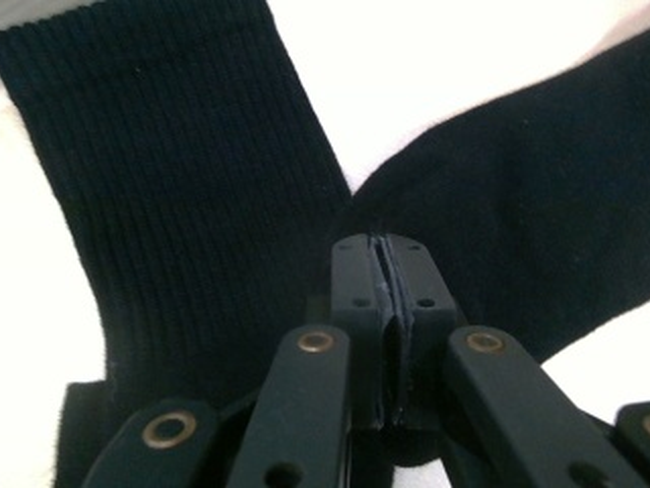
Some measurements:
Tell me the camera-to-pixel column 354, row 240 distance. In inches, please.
4.1 in.

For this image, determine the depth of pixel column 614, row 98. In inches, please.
5.5 in.

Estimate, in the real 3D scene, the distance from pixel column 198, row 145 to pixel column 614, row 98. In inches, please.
5.2 in.

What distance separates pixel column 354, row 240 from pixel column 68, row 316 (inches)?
3.1 in.

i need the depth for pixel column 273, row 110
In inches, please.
5.2 in.

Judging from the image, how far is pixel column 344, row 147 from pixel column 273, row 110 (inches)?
0.9 in.

